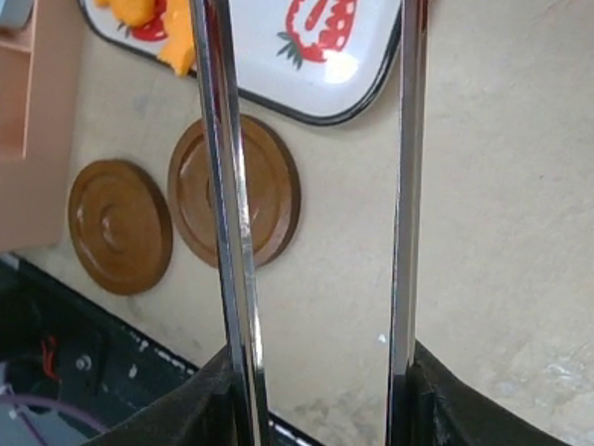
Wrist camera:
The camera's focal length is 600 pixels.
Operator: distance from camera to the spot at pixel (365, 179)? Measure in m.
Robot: 0.371
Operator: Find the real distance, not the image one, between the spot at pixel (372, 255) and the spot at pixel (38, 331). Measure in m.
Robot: 0.344
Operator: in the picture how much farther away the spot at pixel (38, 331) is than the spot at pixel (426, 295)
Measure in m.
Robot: 0.193
